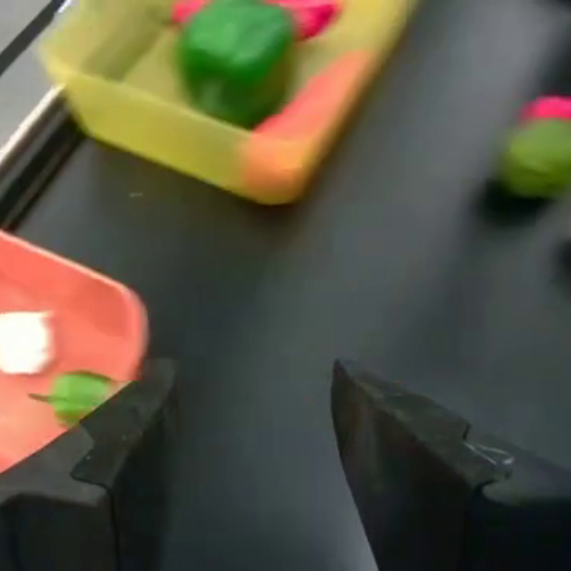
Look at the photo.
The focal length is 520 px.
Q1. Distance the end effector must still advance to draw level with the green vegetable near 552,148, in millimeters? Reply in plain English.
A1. The fingertips would draw level with the green vegetable near 552,148 after a forward move of 203 millimeters.

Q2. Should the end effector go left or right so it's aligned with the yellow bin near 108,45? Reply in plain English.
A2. In this image, the yellow bin near 108,45 sits on the gripper's left.

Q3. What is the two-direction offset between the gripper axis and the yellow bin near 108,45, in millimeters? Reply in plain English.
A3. The in-plane displacement from the gripper axis to the yellow bin near 108,45 amounts to 86 millimeters left and 96 millimeters up.

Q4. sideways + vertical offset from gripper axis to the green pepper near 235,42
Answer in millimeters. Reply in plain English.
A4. The alignment correction needed for the green pepper near 235,42 in the gripper's frame is 4 millimeters right and 91 millimeters up.

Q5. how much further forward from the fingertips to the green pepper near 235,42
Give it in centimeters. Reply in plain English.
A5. Moving straight along its axis, the tool tip reaches the level of the green pepper near 235,42 after 24.7 centimeters.

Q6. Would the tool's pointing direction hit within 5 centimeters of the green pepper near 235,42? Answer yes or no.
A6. No.

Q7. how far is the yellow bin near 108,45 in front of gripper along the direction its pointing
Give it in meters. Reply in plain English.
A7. Projected onto the approach axis, the distance from the fingertips to the yellow bin near 108,45 comes to 0.314 meters.

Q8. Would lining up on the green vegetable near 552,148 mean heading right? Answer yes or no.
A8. Yes.

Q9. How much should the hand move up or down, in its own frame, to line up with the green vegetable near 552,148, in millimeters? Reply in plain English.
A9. In gripper coordinates, the vertical correction needed to align with the green vegetable near 552,148 is 33 millimeters up.

